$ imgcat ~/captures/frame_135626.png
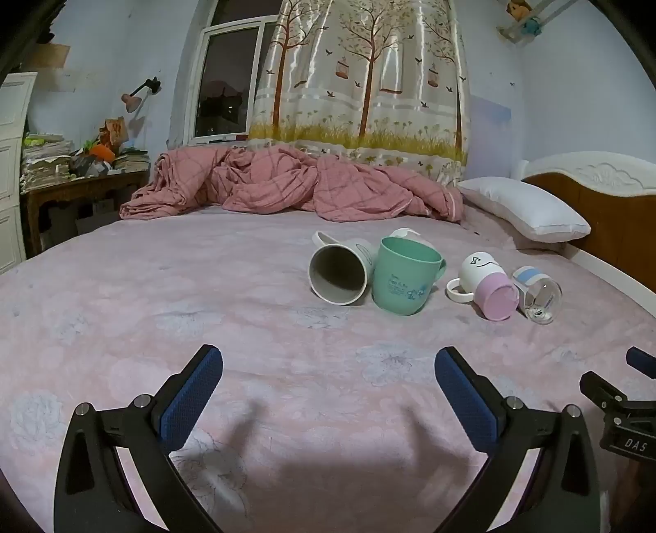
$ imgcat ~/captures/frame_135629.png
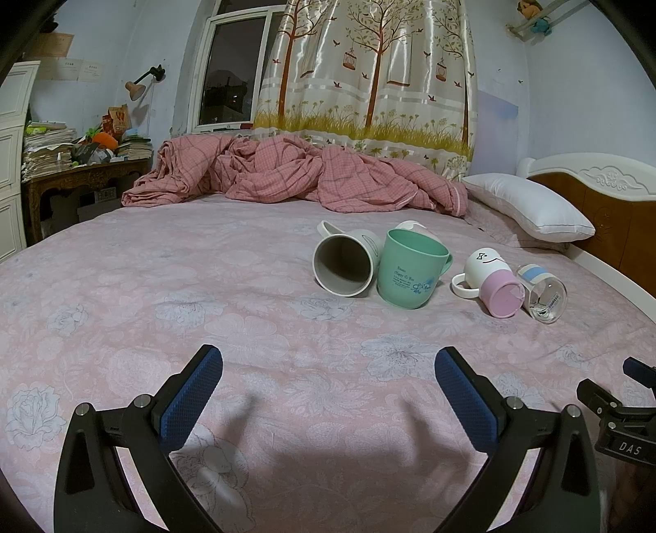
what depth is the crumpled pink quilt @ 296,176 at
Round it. 91 cm
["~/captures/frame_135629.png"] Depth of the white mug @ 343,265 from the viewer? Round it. 39 cm
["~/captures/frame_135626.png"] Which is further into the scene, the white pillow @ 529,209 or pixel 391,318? The white pillow @ 529,209
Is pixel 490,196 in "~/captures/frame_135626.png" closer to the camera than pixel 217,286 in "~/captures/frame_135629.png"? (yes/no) No
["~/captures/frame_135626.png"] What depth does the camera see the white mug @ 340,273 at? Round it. 39 cm
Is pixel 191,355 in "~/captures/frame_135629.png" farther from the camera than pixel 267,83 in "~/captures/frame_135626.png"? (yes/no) No
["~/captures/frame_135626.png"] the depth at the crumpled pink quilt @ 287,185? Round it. 93 cm
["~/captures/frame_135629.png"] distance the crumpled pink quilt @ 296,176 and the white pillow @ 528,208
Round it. 87 cm
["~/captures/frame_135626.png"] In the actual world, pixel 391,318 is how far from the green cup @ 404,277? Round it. 5 cm
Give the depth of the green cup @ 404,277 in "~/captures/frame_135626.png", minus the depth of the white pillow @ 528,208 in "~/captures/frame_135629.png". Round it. -35 cm
